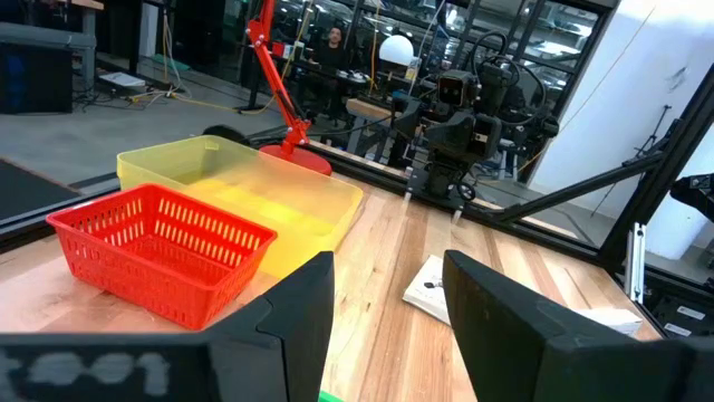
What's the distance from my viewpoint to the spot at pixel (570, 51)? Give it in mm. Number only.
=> 4021
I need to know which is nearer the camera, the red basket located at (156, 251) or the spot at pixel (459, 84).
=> red basket located at (156, 251)
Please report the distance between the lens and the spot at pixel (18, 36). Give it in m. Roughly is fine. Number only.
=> 2.49
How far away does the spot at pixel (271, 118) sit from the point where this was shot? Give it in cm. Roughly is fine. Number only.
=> 433
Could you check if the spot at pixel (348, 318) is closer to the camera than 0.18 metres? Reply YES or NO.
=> NO
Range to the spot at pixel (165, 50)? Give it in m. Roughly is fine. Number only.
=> 4.54
